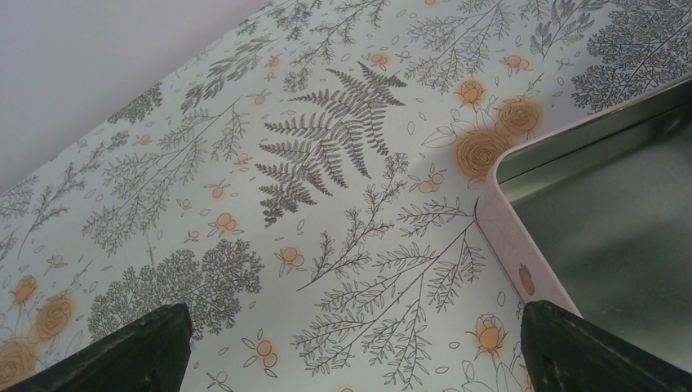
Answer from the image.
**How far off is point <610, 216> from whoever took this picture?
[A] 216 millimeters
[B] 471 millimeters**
A

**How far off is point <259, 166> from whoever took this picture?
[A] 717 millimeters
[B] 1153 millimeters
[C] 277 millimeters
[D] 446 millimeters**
C

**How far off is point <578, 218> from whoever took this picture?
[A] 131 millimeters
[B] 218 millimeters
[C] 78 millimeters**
B

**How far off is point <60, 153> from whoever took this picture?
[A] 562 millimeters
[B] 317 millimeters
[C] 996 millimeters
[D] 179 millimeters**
B

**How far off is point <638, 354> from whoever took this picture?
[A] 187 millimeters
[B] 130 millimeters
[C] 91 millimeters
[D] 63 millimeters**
D

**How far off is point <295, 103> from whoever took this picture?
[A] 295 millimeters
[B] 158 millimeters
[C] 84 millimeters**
A

